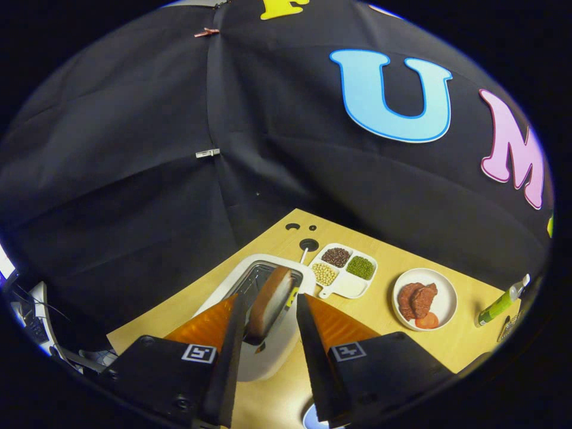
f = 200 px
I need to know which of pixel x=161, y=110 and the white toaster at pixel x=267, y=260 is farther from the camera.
That's pixel x=161, y=110.
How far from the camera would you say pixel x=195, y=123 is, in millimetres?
Looks like 625 mm.
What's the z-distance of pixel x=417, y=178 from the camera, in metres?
I'd estimate 0.434 m.
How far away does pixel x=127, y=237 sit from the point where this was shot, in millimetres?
Around 525 mm.
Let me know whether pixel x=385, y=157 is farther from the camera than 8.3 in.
yes
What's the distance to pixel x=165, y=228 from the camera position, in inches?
25.7 in from the camera.
